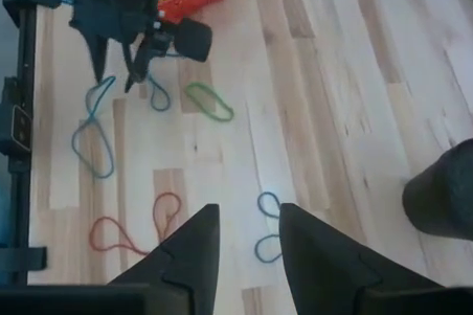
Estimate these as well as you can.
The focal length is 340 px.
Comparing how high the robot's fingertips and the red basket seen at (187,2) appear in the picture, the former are lower.
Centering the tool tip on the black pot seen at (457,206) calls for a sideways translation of 249 mm right.
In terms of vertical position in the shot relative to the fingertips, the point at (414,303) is further down.
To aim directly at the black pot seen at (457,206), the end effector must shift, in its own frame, down.
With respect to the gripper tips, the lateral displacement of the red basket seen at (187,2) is 55 mm left.
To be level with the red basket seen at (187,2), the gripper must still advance 423 mm.
